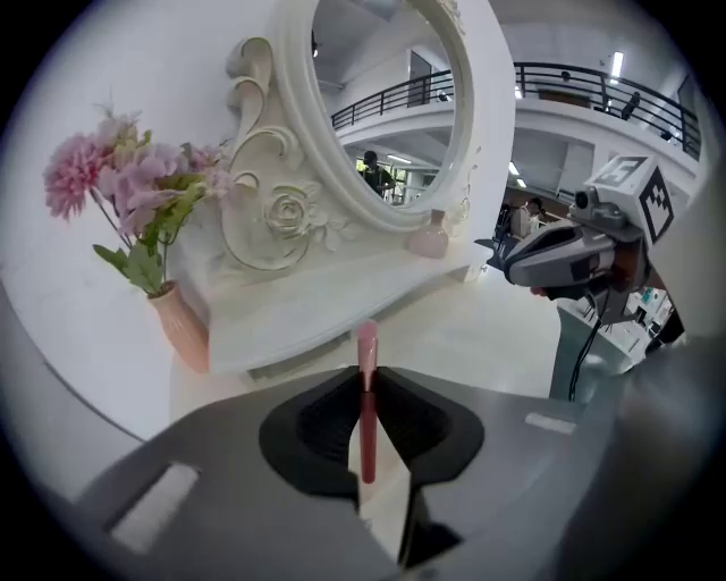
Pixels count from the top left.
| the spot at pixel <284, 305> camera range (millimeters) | 198 |
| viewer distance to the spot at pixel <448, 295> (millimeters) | 419 |
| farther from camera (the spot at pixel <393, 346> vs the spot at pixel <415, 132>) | spot at pixel <415, 132> |
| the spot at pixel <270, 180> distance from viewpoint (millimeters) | 176 |
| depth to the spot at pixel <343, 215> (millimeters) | 264 |
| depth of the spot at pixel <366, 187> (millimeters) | 250 |
